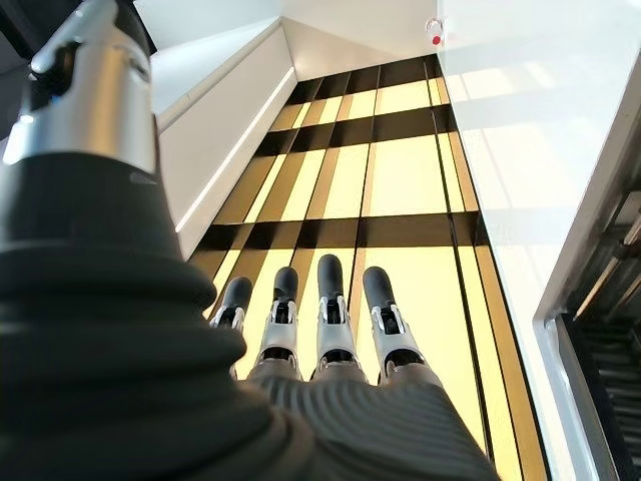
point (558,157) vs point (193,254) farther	Point (193,254)
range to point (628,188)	26.8cm
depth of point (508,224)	52.7cm
